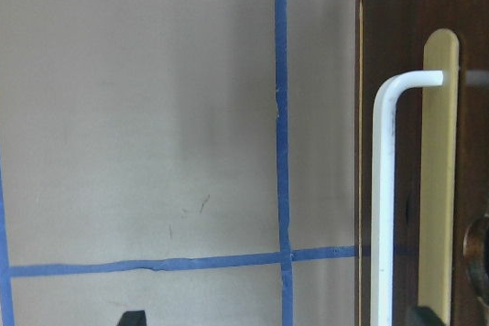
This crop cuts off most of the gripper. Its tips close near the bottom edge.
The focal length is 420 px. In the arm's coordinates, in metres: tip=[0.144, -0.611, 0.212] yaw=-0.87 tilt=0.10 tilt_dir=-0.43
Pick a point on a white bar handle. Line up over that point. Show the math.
White bar handle: at (380, 259)
Where the gripper would land: (235, 215)
Offset right in the image ≈ 0.064 m
Offset up in the image ≈ 0.003 m
Image right, in the arm's axes = (cos(yaw), sin(yaw)) = (cos(-0.87), sin(-0.87)) = (0.645, -0.764)
Image up, in the arm's axes = (-sin(yaw), cos(yaw)) = (0.764, 0.645)
Move = offset right × image right + offset up × image up = 0.064 × (0.645, -0.764) + 0.003 × (0.764, 0.645) = (0.044, -0.047) m
Goal = tip + move = (0.144, -0.611) + (0.044, -0.047) = (0.188, -0.658) m
Length of the move = √(0.044² + (-0.047)²) = 0.064 m
Already lined up (within 0.02 m)? 0.064 ≥ 0.02, so no
